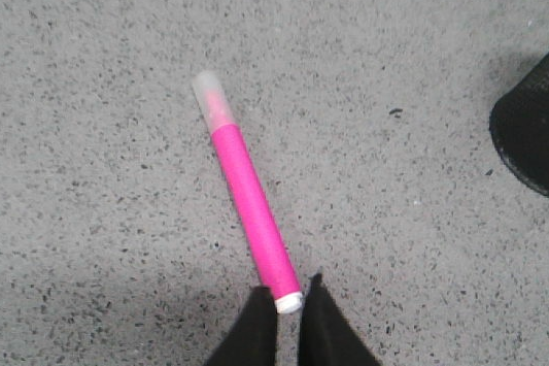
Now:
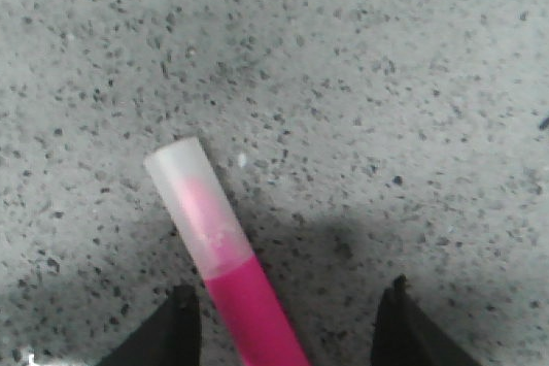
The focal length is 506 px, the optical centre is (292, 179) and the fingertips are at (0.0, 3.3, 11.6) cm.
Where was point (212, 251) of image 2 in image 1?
[219, 115]
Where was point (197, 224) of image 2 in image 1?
[213, 105]
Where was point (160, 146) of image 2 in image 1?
[199, 72]
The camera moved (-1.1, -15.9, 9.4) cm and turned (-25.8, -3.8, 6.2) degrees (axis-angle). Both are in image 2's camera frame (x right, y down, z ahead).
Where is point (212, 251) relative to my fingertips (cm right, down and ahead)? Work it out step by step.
In image 1: (219, 115)
Lens distortion: small
Without the rotation = (219, 115) rotated by (25.8, 3.8, -6.2) degrees = (222, -139)
Shift in y = -139 - 251 = -390 px
Pixels from centre = -139 - 179 = -318 px
Depth = (focal length * move down - pixels from centre * move ahead) / shift = (506 * (-15.9) - (-318) * 9.4) / (-390) = (-8045.4 - (-2989.2)) / (-390) = -5056.2 / (-390) = 13.0 cm
Right of the camera = (x - centre x) * depth / focal length = (212 - 292) * 13.0 / 506 = -2.1 cm
Down from the camera = (y - centre y) * depth / focal length = (251 - 179) * 13.0 / 506 = 1.8 cm
Offset = (right, down, depth) - fingertips = (-2.1, 1.8, 13.0) - (0.0, 3.3, 11.6) = (-2.1, -1.5, 1.4) cm
Would the fingertips close on that exact spot? no
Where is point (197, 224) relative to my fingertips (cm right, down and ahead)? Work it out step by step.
In image 1: (213, 105)
Lens distortion: small
Without the rotation = (213, 105) rotated by (25.8, 3.8, -6.2) degrees = (213, -151)
Shift in y = -151 - 224 = -375 px
Pixels from centre = -151 - 179 = -330 px
Depth = (focal length * move down - pixels from centre * move ahead) / shift = (506 * (-15.9) - (-330) * 9.4) / (-375) = (-8045.4 - (-3102)) / (-375) = -4943.4 / (-375) = 13.2 cm
Right of the camera = (x - centre x) * depth / focal length = (197 - 292) * 13.2 / 506 = -2.5 cm
Down from the camera = (y - centre y) * depth / focal length = (224 - 179) * 13.2 / 506 = 1.2 cm
Offset = (right, down, depth) - fingertips = (-2.5, 1.2, 13.2) - (0.0, 3.3, 11.6) = (-2.5, -2.1, 1.6) cm
Would the fingertips close on that exact spot? no
